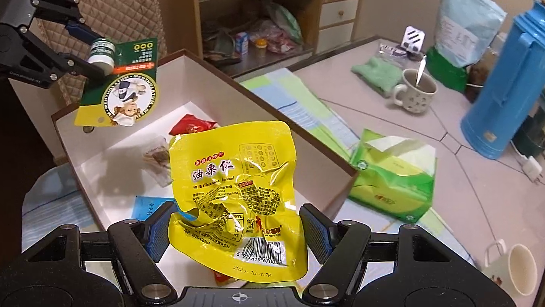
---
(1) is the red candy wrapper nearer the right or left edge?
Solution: left
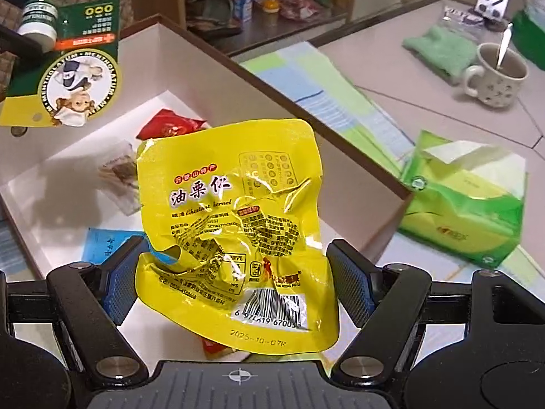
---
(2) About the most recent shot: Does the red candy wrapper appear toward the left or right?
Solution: left
